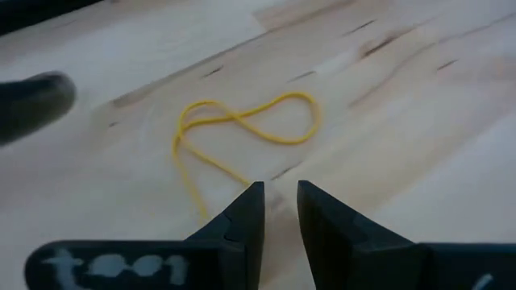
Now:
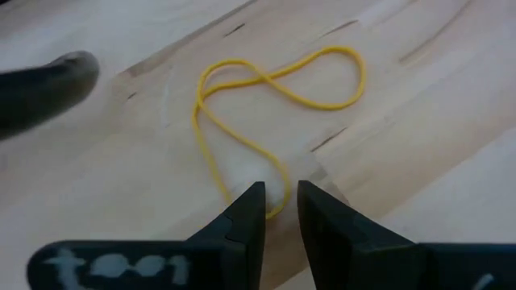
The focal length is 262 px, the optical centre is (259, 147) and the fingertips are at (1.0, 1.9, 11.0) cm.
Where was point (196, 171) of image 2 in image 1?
[173, 194]
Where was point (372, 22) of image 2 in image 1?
[327, 74]
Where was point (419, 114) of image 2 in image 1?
[365, 149]
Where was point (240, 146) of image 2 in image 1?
[214, 172]
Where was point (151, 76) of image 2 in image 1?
[133, 108]
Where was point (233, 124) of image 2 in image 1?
[208, 154]
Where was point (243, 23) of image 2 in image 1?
[219, 68]
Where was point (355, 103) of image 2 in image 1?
[311, 139]
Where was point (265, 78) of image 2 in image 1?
[236, 117]
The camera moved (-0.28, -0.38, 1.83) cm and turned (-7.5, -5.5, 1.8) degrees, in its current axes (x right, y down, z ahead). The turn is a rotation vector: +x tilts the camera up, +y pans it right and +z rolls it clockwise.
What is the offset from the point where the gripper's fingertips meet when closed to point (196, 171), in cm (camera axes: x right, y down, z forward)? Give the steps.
Same point in image 1: (173, 194)
Lens distortion: small
Corrected for the turn = (173, 194) rotated by (7.5, 5.5, -1.8) degrees = (202, 161)
Disparity in y = 161 − 171 = -10 px
Pixels from centre = 161 − 147 = 14 px
Depth = (focal length × move down − pixels from centre × move ahead) ÷ disparity = (262 × (-0.38) − 14 × 1.83) ÷ (-10) = (-99.56 − 25.62) ÷ (-10) = -125.18 ÷ (-10) = 12.5 cm
Right of the camera = (x − centre x) × depth ÷ focal length = (196 − 259) × 12.5 ÷ 262 = -3.0 cm
Down from the camera = (y − centre y) × depth ÷ focal length = (171 − 147) × 12.5 ÷ 262 = 1.1 cm
Offset = (right, down, depth) − fingertips = (-3.0, 1.1, 12.5) − (1.0, 1.9, 11.0) = (-4.0, -0.8, 1.5) cm
Would closing now pinch that exact spot? no
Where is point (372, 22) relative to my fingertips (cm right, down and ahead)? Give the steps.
Same point in image 1: (327, 74)
Lens distortion: small, but there's too little parallax to triangulate reliably
Depth ≈ 13.4 cm
Right of the camera ≈ 5.9 cm
Down from the camera ≈ -6.5 cm
Offset = (right, down, depth) − fingertips = (5.9, -6.5, 13.4) − (1.0, 1.9, 11.0) = (4.9, -8.4, 2.4) cm
Would closing now pinch that exact spot? no
